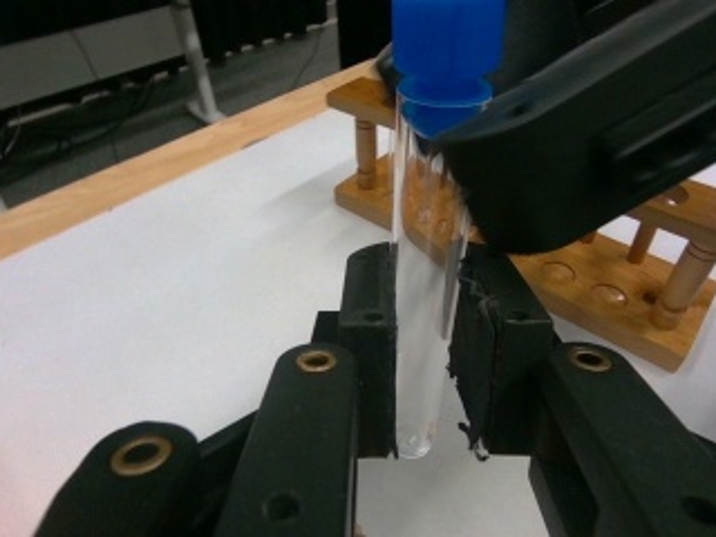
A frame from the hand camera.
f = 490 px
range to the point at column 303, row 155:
41.6 cm
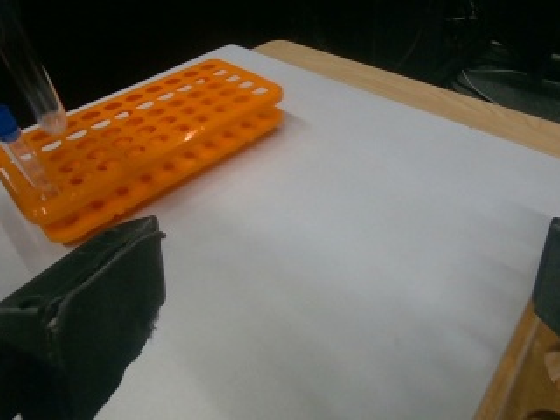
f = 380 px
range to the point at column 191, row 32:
126.8 cm
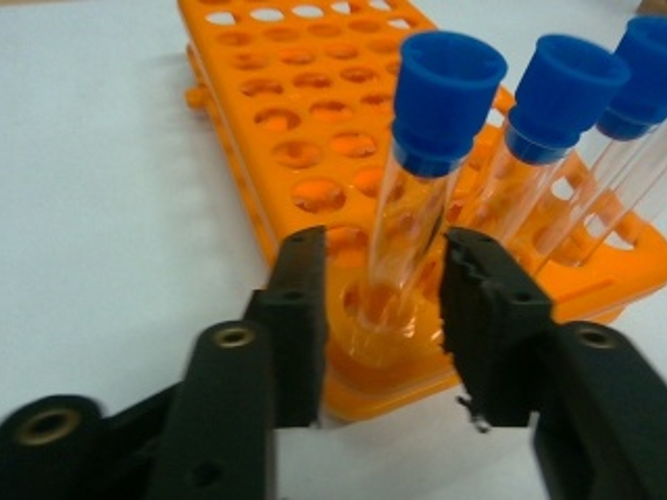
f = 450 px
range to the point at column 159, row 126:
24.7 cm
